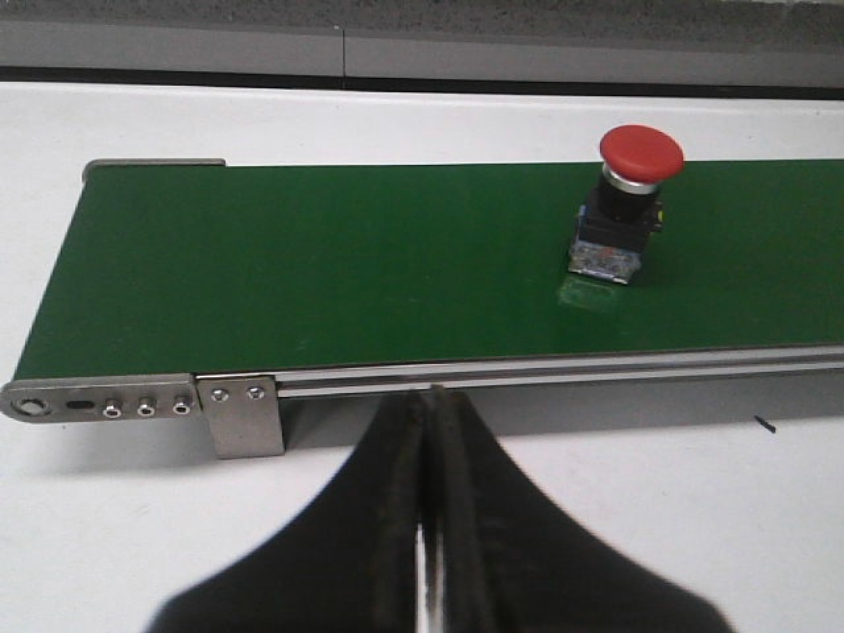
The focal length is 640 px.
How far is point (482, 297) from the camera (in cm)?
32.7
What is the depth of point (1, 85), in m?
0.55
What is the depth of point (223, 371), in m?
0.29
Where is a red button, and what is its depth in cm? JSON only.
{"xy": [642, 154], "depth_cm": 29.1}
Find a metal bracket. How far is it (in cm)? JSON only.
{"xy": [241, 402], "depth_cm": 29.7}
